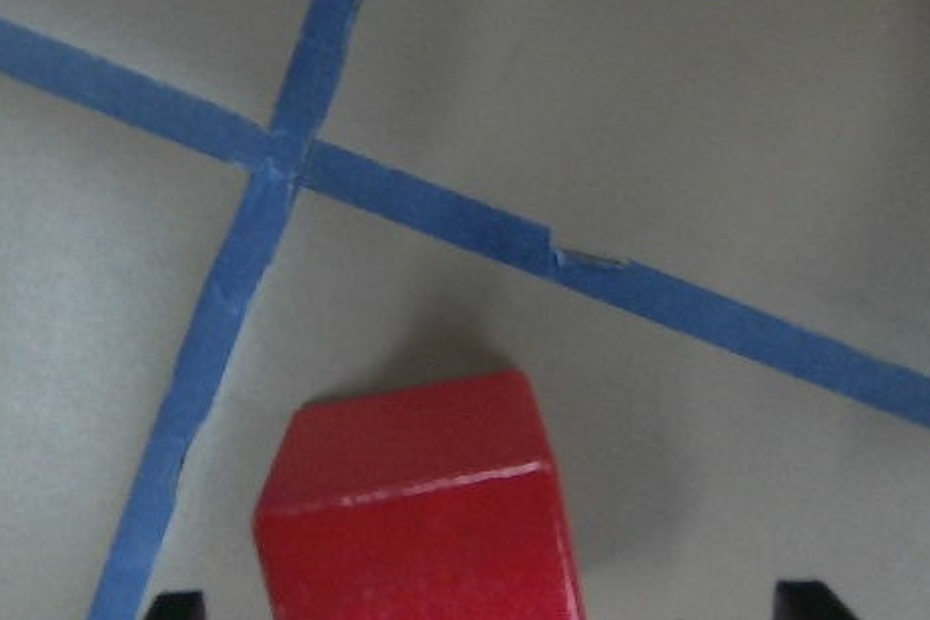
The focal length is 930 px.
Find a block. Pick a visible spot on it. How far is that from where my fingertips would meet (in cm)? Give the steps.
Where the fingertips would meet: at (483, 606), depth ≈ 16.0 cm
Block: at (427, 584), depth ≈ 14.6 cm
Forward = object depth − fingertip depth = 14.6 − 16.0 = -1.4 cm
Right of the fingertips ≈ -1.0 cm
Down from the fingertips ≈ -0.8 cm
Straight-line distance = √(forward² + right² + down²) = √((-1.4)² + (-1.0)² + (-0.8)²) = 1.9 cm
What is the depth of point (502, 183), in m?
0.182
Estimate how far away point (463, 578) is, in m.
0.146
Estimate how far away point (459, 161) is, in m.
0.181
